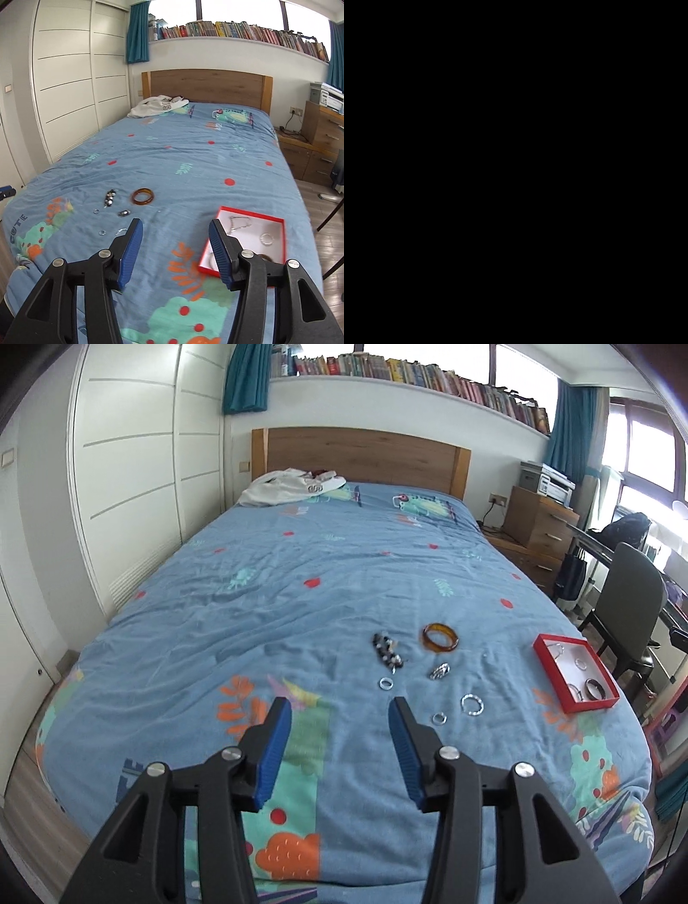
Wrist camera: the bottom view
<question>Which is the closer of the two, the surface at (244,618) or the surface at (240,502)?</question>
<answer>The surface at (244,618)</answer>
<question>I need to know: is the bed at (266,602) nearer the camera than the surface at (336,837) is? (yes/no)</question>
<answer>No</answer>
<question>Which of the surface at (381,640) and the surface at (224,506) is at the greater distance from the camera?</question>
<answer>The surface at (224,506)</answer>
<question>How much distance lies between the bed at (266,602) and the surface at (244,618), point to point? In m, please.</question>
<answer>Approx. 0.063 m</answer>
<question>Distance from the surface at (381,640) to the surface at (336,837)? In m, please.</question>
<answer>Approx. 0.339 m</answer>
